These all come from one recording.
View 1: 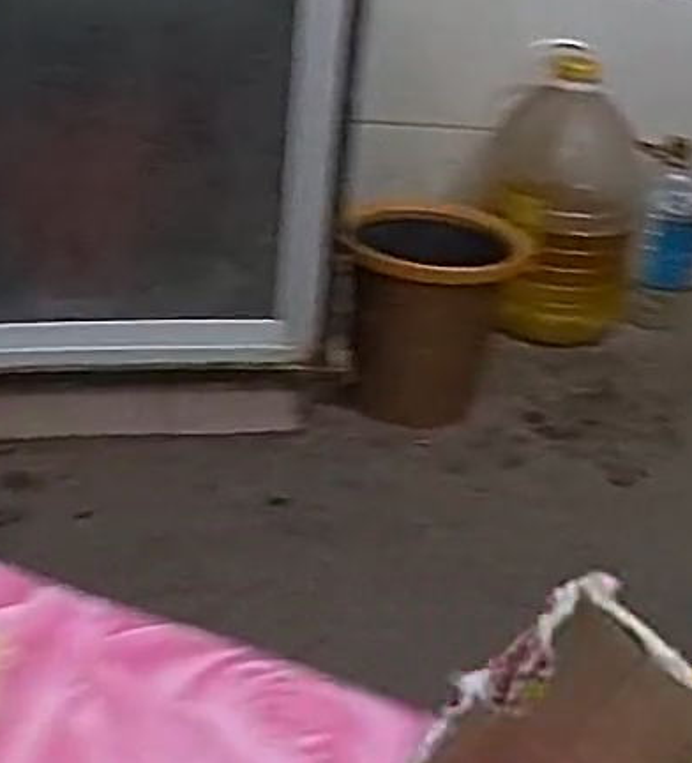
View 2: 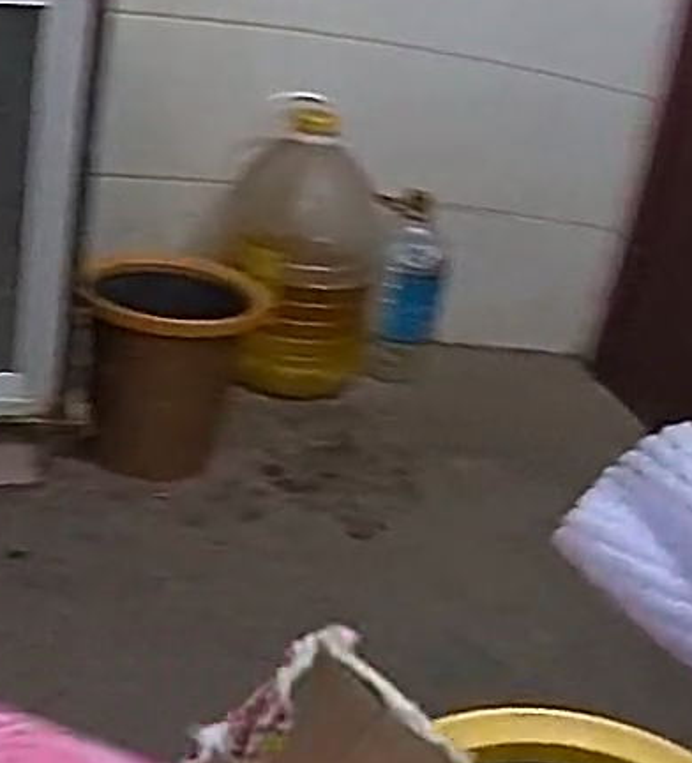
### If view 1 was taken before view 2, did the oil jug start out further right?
yes

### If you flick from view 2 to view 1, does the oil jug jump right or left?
right

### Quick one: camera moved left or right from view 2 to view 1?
left

